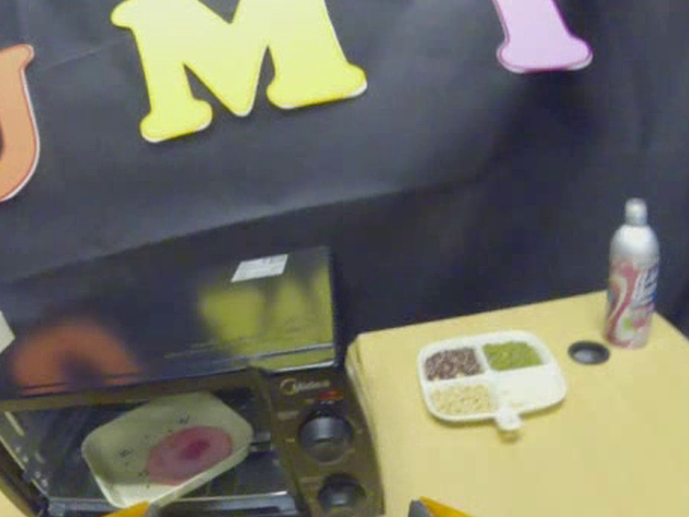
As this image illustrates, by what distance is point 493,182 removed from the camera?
706 mm

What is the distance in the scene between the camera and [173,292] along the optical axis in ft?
1.511

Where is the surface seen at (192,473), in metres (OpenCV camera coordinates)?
(-0.129, 0.211, 0.362)

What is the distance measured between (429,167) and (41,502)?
684mm

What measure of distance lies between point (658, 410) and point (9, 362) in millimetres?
675

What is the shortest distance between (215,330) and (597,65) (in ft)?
2.440

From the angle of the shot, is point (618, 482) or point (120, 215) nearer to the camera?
point (618, 482)

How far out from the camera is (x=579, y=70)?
65.5 cm

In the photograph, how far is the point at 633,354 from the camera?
53.2 cm

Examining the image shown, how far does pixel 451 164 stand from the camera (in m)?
0.696

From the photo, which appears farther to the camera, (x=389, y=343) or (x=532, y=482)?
(x=389, y=343)

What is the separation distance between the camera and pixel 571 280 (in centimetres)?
75.6

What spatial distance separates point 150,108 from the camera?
64.3 centimetres

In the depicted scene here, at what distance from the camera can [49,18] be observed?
567 mm

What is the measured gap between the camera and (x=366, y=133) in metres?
0.681

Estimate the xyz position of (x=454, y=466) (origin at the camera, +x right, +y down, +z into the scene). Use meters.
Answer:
(0.113, 0.221, 0.413)

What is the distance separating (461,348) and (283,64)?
0.515 meters

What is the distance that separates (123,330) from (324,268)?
19.9 cm

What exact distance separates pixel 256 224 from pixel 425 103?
12.84 inches

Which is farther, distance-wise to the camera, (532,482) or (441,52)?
(441,52)

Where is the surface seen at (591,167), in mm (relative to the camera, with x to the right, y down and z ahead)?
(407, -181, 701)

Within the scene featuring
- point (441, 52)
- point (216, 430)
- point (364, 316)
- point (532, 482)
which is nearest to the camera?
point (532, 482)

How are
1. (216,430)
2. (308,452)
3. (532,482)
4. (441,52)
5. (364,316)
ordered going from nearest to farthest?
(308,452) < (532,482) < (216,430) < (441,52) < (364,316)
